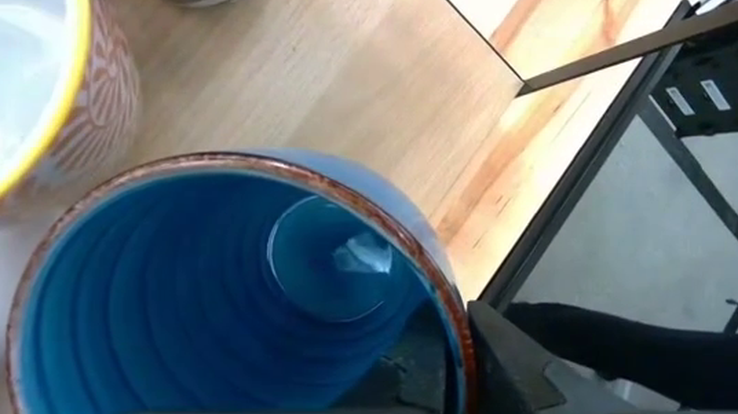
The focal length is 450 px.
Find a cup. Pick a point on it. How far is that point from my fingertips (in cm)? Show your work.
Where the fingertips would meet: pixel (460, 322), depth ~ 11.0 cm
Cup: pixel (230, 277), depth ~ 13.9 cm
Forward = object depth - fingertip depth = 13.9 - 11.0 = 2.9 cm
Right of the fingertips ~ -6.9 cm
Down from the fingertips ~ -0.9 cm
Distance = sqrt(forward**2 + right**2 + down**2) = sqrt(2.9**2 + (-6.9)**2 + (-0.9)**2) = 7.5 cm
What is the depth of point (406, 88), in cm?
20.1
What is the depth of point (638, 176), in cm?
137.6
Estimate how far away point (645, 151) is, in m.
1.374
